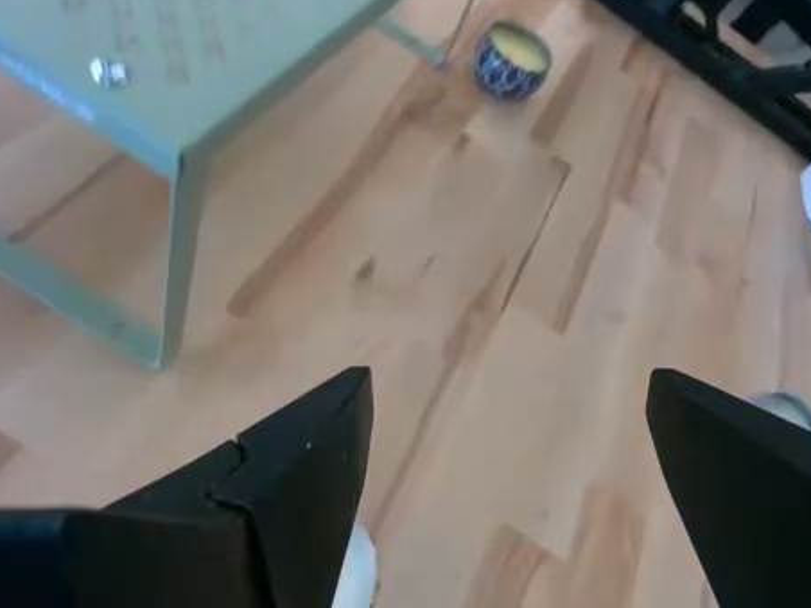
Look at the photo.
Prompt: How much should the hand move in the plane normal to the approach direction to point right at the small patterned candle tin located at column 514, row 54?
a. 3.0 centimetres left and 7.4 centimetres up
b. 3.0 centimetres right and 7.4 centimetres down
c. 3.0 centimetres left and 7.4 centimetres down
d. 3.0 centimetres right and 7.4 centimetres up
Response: d

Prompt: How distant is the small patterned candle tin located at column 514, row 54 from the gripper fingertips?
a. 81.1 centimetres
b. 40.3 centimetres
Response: b

